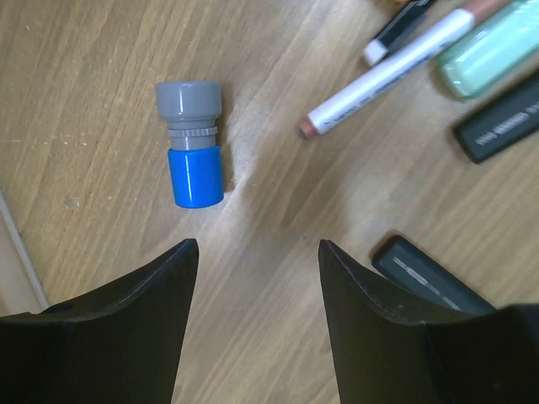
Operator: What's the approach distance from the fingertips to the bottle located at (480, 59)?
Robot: 70 millimeters.
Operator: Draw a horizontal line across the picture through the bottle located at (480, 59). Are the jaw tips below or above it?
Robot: Below.
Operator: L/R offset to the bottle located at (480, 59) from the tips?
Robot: Right 104 millimeters.
